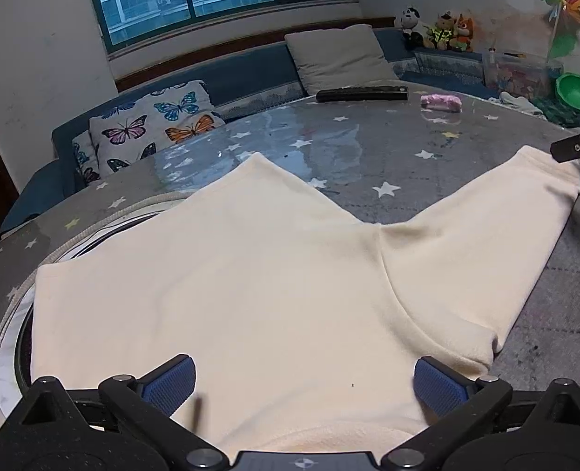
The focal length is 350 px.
| the grey star-patterned tablecloth seen at column 420, row 165 observed depth (cm) | 33.1 |
| depth at the spot at pixel column 372, row 150 (cm) | 38.0 |
| more distant of the spot at pixel column 163, row 400 / the spot at pixel column 204, row 384 | spot at pixel column 204, row 384 |
| 3D dist the spot at pixel column 105, row 243 to the spot at pixel column 100, row 345 (cm) | 14.8 |
| measured depth of the spot at pixel column 100, row 345 (cm) | 21.5 |
| the spot at pixel column 398, row 284-to-spot at pixel column 58, row 96 depth gap (cm) | 130.6 |
| the spot at pixel column 105, row 243 z distance from camera (cm) | 33.2 |
